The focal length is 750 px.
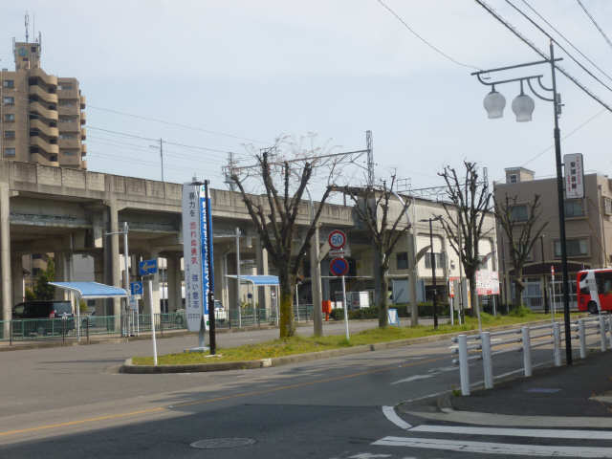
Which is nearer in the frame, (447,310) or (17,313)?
(17,313)

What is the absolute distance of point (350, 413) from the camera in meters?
10.5

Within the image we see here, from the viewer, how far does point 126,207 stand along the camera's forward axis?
156ft

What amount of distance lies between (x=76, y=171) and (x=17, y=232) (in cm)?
896

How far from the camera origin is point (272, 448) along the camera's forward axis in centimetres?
796

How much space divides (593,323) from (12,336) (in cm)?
2762

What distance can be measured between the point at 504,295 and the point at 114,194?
4076 cm

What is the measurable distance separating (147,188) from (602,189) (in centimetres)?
4523

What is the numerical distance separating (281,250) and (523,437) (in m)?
18.6

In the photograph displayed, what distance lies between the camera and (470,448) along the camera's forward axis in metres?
7.66

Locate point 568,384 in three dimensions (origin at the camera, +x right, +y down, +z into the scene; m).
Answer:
(4.37, 2.59, 12.41)

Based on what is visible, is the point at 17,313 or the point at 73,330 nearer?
the point at 73,330

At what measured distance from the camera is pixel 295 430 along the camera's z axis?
29.6 feet

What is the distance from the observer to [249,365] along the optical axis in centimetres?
1998

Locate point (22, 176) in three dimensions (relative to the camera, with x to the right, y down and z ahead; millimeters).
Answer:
(-15557, -2912, 40906)

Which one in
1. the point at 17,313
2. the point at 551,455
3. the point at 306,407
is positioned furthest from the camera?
the point at 17,313

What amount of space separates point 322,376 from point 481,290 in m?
18.5

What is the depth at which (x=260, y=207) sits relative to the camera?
90.1ft

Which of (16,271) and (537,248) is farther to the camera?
(537,248)

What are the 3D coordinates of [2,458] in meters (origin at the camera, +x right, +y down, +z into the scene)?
(-3.20, 2.41, 7.86)

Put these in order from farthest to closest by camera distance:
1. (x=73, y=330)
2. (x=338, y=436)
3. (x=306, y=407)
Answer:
(x=73, y=330), (x=306, y=407), (x=338, y=436)

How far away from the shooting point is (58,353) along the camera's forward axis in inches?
1213

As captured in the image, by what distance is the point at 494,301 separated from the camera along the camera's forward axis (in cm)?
4831
